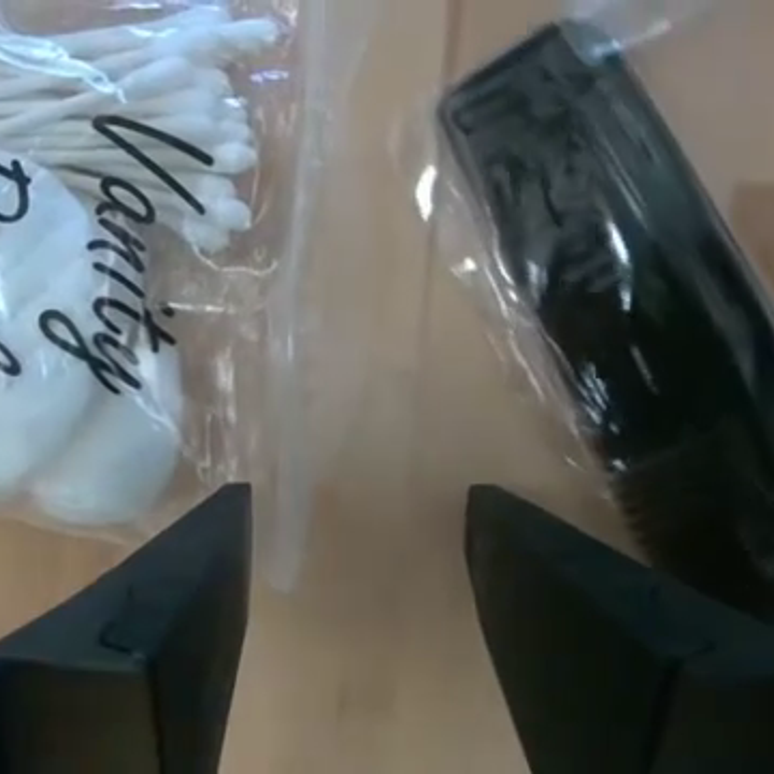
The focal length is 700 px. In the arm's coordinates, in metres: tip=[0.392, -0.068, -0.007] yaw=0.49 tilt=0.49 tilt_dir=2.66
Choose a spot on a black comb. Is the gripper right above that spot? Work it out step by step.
Black comb: at (706, 426)
Where the gripper would land: (372, 514)
Gap right in the image ≈ 0.048 m
Gap up in the image ≈ 0.013 m
Image right, in the arm's axes = (cos(yaw), sin(yaw)) = (cos(0.49), sin(0.49)) = (0.882, 0.471)
Image up, in the arm's axes = (-sin(yaw), cos(yaw)) = (-0.471, 0.882)
Move = gap right × image right + gap up × image up = 0.048 × (0.882, 0.471) + 0.013 × (-0.471, 0.882) = (0.036, 0.034) m
Goal = tip + move = (0.392, -0.068) + (0.036, 0.034) = (0.428, -0.034) m
Distance to move = √(0.036² + 0.034²) = 0.050 m
Lined up (within 0.02 m)? 0.050 ≥ 0.02, so no
